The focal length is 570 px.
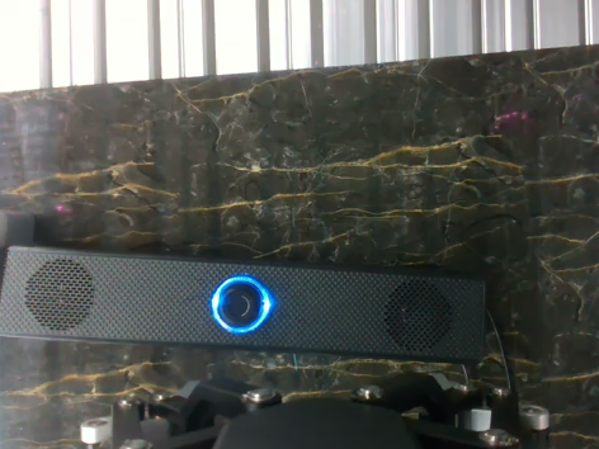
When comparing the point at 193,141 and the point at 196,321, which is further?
the point at 193,141

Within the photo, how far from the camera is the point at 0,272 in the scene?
1.214 feet

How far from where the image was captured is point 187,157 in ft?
1.376

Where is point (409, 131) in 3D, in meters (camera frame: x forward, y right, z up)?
(0.415, 0.080, 0.068)

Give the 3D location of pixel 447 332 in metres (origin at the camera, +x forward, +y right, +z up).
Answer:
(0.358, 0.093, -0.068)

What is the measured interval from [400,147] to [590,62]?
153 mm

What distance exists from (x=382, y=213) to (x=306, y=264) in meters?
0.084

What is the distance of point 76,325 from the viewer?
0.365m

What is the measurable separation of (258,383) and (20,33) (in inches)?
12.04

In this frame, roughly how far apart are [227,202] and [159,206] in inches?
1.94

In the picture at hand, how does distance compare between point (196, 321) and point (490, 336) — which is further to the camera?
point (490, 336)

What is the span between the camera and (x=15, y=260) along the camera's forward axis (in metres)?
0.367

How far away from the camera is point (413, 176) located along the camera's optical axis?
0.415m

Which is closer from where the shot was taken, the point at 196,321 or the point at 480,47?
the point at 196,321

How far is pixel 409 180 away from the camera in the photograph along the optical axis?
1.362ft

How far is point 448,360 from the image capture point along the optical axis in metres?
0.358

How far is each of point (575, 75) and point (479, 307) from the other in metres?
0.193

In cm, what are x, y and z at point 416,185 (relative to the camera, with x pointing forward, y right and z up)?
(41.5, 8.6, 2.8)

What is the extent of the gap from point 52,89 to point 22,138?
42mm

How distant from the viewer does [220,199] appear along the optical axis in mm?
419

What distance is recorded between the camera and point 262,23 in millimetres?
420
